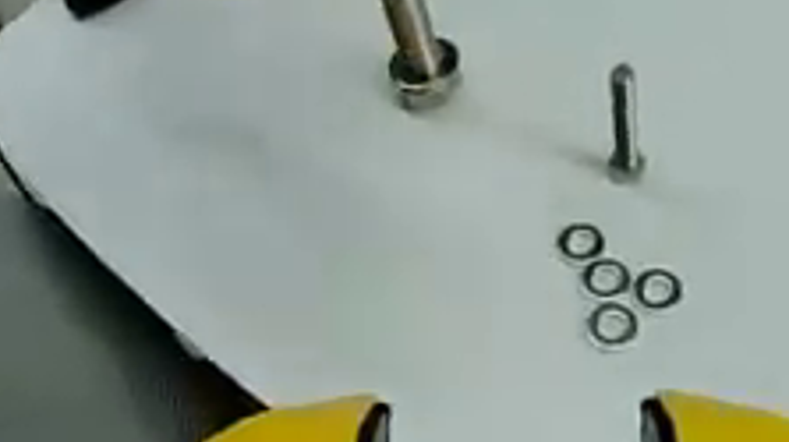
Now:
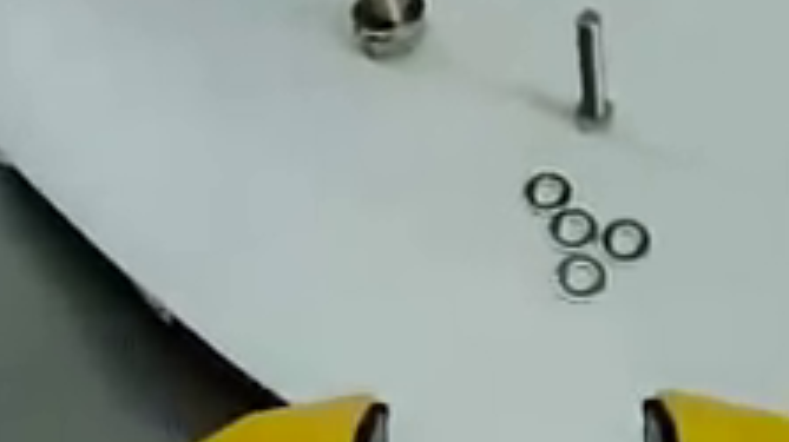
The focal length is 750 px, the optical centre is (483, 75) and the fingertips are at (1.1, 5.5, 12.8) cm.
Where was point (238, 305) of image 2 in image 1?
[270, 349]
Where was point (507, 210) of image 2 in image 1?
[540, 260]
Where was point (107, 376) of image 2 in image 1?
[141, 420]
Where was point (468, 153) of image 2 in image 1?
[501, 205]
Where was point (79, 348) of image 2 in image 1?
[114, 392]
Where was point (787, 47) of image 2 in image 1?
out of view
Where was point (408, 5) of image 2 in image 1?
[443, 58]
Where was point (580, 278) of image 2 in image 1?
[612, 327]
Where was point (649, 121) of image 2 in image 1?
[681, 171]
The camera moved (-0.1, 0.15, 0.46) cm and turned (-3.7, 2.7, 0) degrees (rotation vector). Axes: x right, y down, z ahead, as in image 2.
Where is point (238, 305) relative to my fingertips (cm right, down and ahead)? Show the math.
Match in image 1: (270, 349)
Lens distortion: too large to triangulate
Depth ≈ 27.7 cm
Right of the camera ≈ -9.8 cm
Down from the camera ≈ 9.2 cm
From the fingertips = (right, down, depth) − fingertips = (-9.8, 9.2, 27.7) − (1.1, 5.5, 12.8) = (-10.9, 3.7, 14.9) cm
Would closing now pinch that exact spot? no
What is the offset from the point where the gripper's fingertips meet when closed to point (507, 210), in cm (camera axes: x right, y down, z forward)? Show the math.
Match in image 1: (540, 260)
Lens distortion: small
With the camera's turn undone = (540, 260) rotated by (3.7, -2.7, 0) degrees = (504, 209)
Parallax in x = 504 − 507 = -3 px, too small to triangulate
Depth ≈ 29.2 cm
Right of the camera = (x − centre x) × depth / focal length = (507 − 483) × 29.2 / 750 = 0.9 cm
Down from the camera = (y − centre y) × depth / focal length = (210 − 75) × 29.2 / 750 = 5.3 cm
From the fingertips = (right, down, depth) − fingertips = (0.9, 5.3, 29.2) − (1.1, 5.5, 12.8) = (-0.2, -0.2, 16.4) cm
Would closing now pinch that exact spot? no
